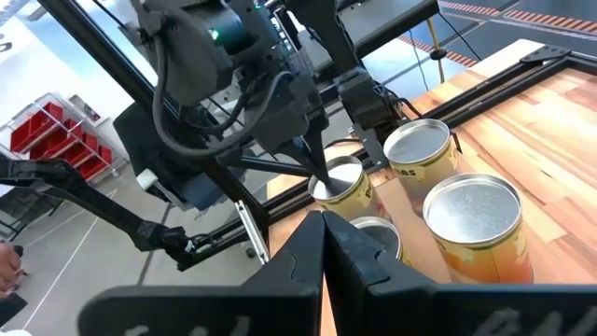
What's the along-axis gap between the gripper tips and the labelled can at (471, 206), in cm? About 11.5 centimetres, forward only.
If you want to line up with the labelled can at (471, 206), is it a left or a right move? The labelled can at (471, 206)? right.
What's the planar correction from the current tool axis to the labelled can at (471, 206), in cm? You'd move 12.6 centimetres right and 5.4 centimetres down.
